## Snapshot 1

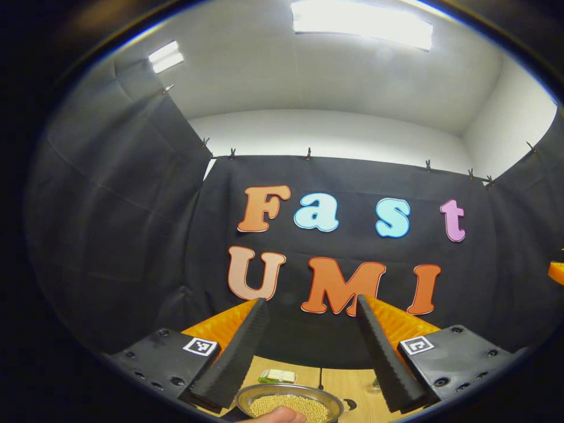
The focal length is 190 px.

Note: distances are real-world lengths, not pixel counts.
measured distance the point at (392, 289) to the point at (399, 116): 248 cm
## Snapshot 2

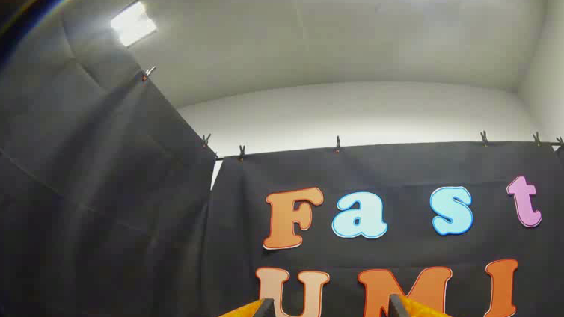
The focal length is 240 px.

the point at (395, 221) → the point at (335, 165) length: 37 cm
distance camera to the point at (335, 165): 100 cm
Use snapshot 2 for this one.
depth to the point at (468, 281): 49 cm
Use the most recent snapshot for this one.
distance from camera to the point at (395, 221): 74 cm
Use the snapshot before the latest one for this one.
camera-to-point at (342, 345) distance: 58 cm
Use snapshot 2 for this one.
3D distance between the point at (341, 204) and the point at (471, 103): 188 cm
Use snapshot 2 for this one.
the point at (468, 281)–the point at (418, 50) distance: 232 cm
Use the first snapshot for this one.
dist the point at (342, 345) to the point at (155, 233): 101 cm
